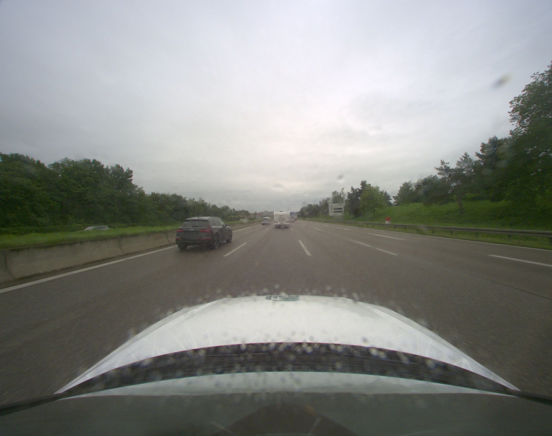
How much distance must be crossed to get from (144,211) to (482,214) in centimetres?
6665

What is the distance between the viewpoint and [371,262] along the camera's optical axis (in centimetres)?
688

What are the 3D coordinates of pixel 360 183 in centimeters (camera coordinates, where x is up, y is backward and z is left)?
(1054, -6607, -2589)

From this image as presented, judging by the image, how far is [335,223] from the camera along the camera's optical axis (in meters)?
50.8

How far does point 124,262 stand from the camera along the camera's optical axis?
7.43 meters

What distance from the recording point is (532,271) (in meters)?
5.69

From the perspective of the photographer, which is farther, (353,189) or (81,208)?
(353,189)

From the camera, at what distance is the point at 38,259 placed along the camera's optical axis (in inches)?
230

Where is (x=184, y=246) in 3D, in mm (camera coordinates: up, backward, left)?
(-1104, -7720, 3547)

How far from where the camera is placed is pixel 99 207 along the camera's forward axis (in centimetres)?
4165

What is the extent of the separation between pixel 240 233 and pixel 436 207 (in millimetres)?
36280

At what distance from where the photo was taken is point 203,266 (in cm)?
663

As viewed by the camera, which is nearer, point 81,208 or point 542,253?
point 542,253

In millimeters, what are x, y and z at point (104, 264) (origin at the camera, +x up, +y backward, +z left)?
(-1612, -7095, 6040)

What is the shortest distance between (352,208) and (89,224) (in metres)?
69.0

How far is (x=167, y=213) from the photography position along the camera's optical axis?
227 ft

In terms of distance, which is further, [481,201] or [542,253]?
[481,201]

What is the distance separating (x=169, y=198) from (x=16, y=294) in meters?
73.3

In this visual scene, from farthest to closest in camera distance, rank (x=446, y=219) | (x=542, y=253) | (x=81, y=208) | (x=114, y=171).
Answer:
(x=114, y=171) → (x=81, y=208) → (x=446, y=219) → (x=542, y=253)

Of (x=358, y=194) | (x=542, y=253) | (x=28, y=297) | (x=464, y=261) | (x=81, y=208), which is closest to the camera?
(x=28, y=297)

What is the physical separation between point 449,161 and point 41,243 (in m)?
40.1

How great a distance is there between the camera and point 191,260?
765cm

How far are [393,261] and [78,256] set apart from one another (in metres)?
10.7
